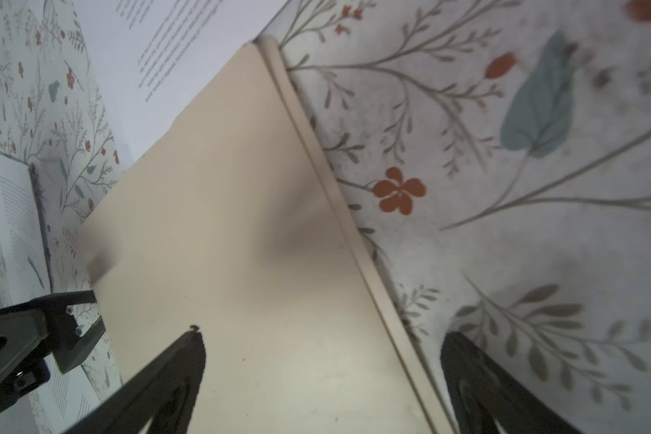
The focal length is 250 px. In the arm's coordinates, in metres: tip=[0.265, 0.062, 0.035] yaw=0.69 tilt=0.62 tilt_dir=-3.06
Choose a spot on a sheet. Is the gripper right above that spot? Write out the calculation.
Sheet: pixel (163, 36)
Going straight down, the gripper lands at: (348, 314)
Error right in the picture ≈ -0.128 m
Error up in the picture ≈ 0.140 m
Picture right, in the arm's axes = (cos(yaw), sin(yaw)) = (cos(0.69), sin(0.69)) = (0.771, 0.637)
Picture up, in the arm's axes = (-sin(yaw), cos(yaw)) = (-0.637, 0.771)
Move = error right × picture right + error up × picture up = -0.128 × (0.771, 0.637) + 0.140 × (-0.637, 0.771) = (-0.188, 0.026) m
Target = tip + move = (0.265, 0.062) + (-0.188, 0.026) = (0.077, 0.088) m
Distance to move = √((-0.188)² + 0.026²) = 0.190 m
Lined up (within 0.02 m)? 0.190 ≥ 0.02, so no
